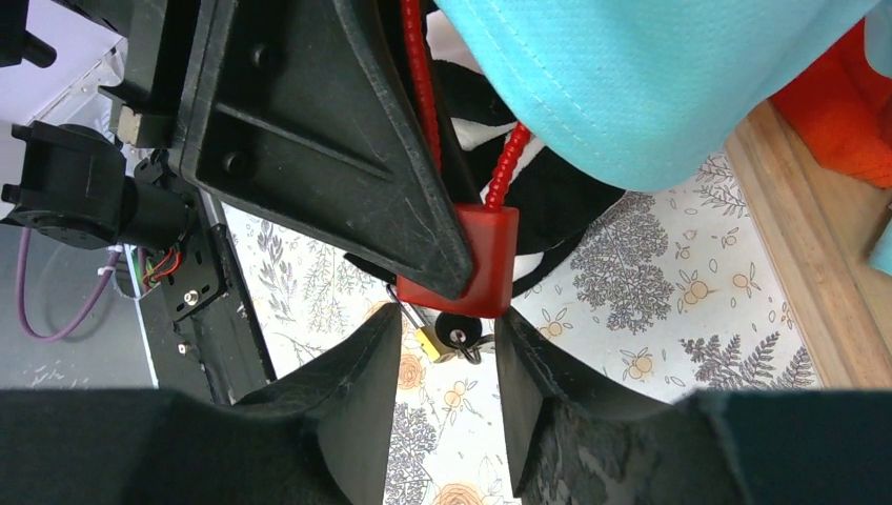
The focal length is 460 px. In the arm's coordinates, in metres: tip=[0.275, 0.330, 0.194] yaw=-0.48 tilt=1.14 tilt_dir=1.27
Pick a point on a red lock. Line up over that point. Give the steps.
Red lock: pixel (487, 223)
Spot straight below the gripper: (447, 313)
Gap right in the picture ≈ 0.022 m
Gap up in the picture ≈ 0.021 m
Picture right, in the arm's axes = (cos(yaw), sin(yaw)) = (cos(-0.48), sin(-0.48)) = (0.887, -0.462)
Picture up, in the arm's axes = (-sin(yaw), cos(yaw)) = (0.462, 0.887)
Move = gap right * picture right + gap up * picture up = 0.022 * (0.887, -0.462) + 0.021 * (0.462, 0.887) = (0.029, 0.008) m
New position = tip + move = (0.275, 0.330) + (0.029, 0.008) = (0.304, 0.338) m
Distance to move = sqrt(0.029^2 + 0.008^2) = 0.030 m
Lined up already (within 0.02 m)? 0.030 >= 0.02, so no
